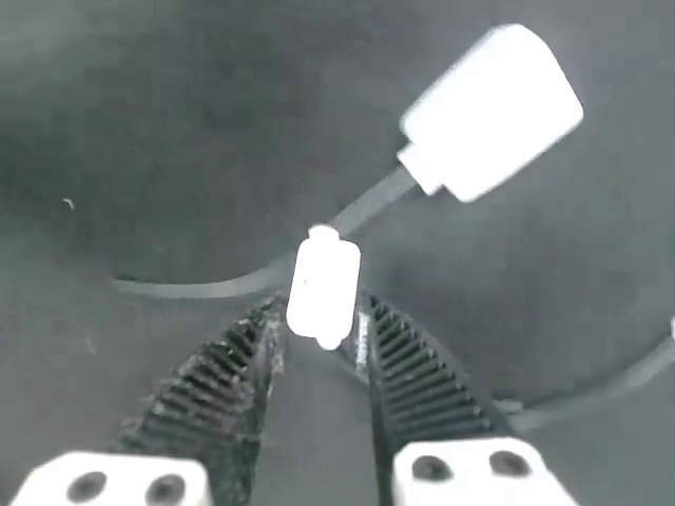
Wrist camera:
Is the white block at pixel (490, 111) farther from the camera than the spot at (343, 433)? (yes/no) no
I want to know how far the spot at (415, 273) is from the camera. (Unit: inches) 7.6 in
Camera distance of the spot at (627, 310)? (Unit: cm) 20.5 cm
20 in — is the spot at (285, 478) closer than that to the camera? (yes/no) yes
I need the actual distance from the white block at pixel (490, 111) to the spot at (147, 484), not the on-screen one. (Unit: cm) 14.1 cm
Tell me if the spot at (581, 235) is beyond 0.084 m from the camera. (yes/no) yes
